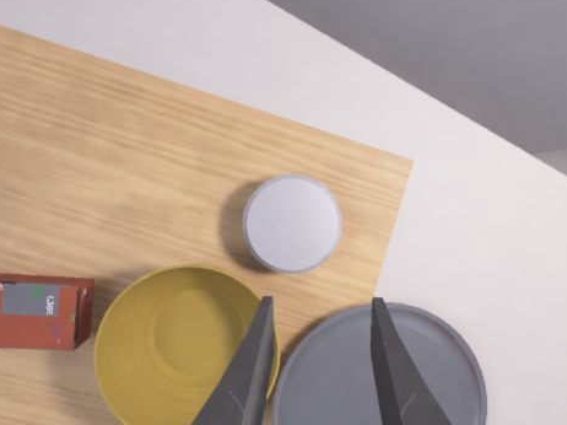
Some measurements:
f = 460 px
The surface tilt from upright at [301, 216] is 90 degrees.
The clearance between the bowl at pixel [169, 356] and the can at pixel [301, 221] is 0.023 meters.
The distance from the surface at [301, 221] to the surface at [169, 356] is 0.168 meters.
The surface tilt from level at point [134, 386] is 62 degrees.
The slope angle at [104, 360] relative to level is 76 degrees.
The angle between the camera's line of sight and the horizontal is 86 degrees.
